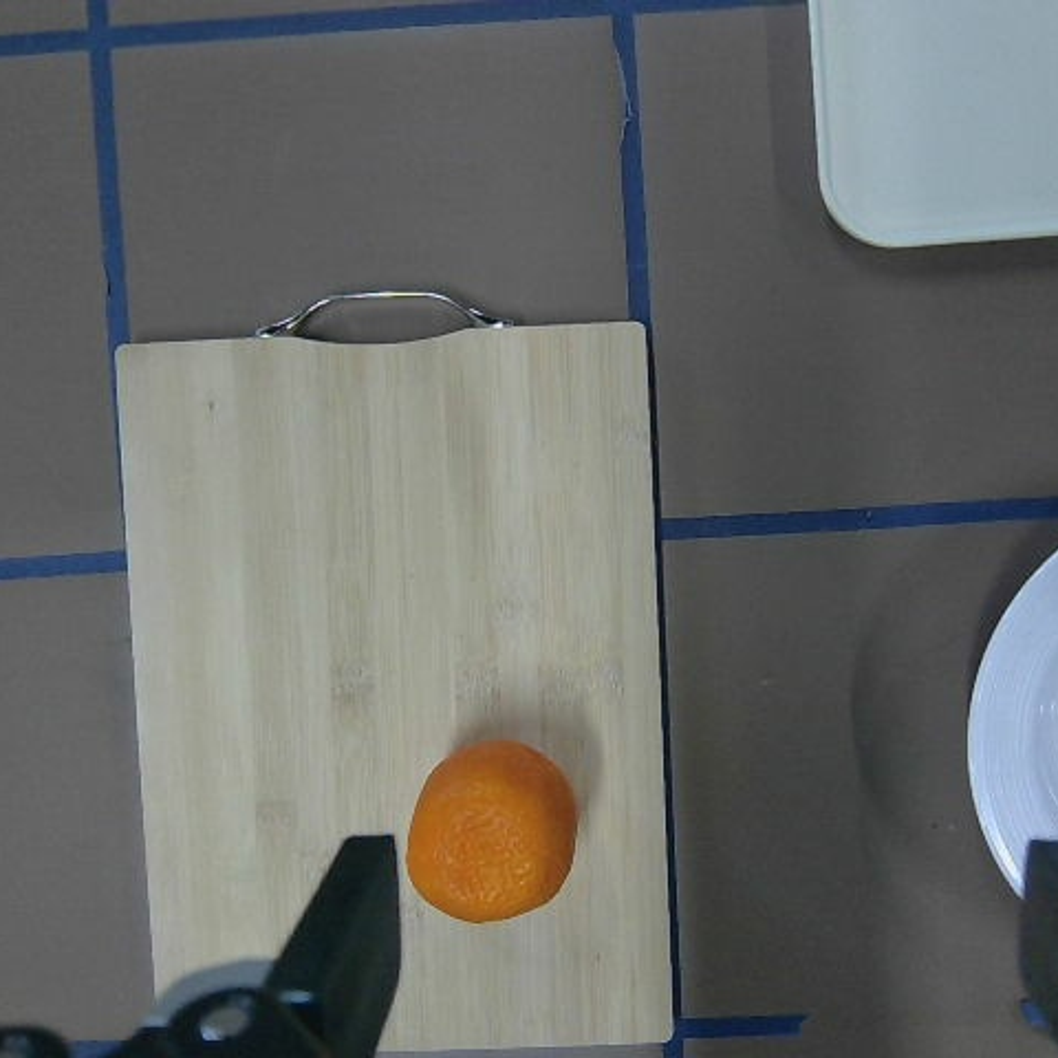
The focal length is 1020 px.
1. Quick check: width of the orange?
6.8 cm
